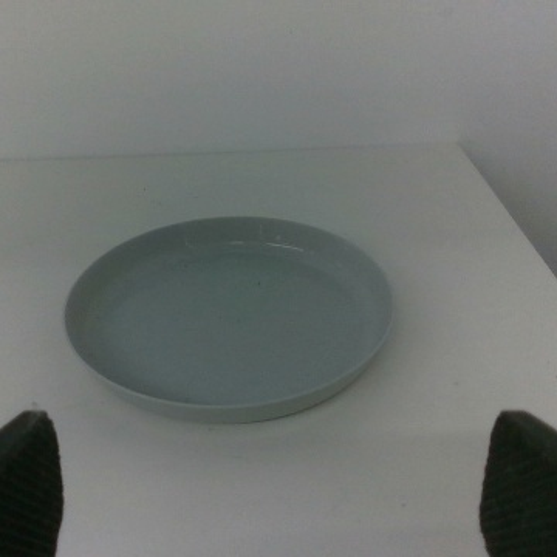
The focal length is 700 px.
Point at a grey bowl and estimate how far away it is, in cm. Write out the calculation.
Position in the image: (228, 316)
Edge pixels: (65, 320), (390, 320)
Size in the image = 390 - 65 = 325 px
Actual size ≈ 17.9 cm
Depth = focal length * actual size / size in the image = 700 * 17.9 / 325 = 38.6 cm
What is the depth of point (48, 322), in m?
0.42
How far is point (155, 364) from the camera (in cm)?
37.2
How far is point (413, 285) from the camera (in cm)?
43.7
